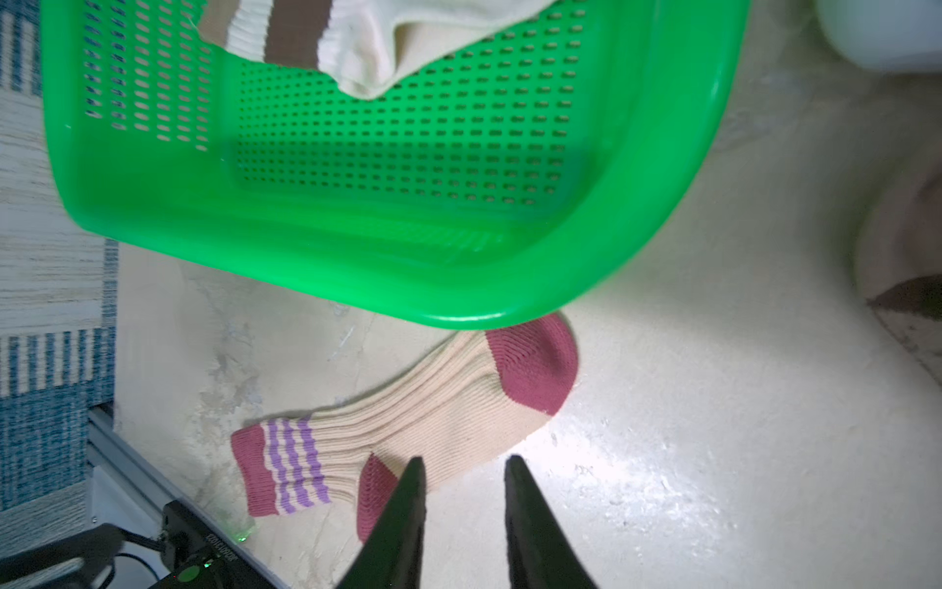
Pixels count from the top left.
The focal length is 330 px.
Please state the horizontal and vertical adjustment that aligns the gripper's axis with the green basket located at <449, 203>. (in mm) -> left: 11mm / up: 43mm
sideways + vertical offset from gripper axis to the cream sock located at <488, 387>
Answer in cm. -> right: 1.3cm / down: 5.1cm
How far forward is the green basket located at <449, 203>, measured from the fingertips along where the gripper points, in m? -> 0.138m
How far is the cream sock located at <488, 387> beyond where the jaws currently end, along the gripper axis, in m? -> 0.094m
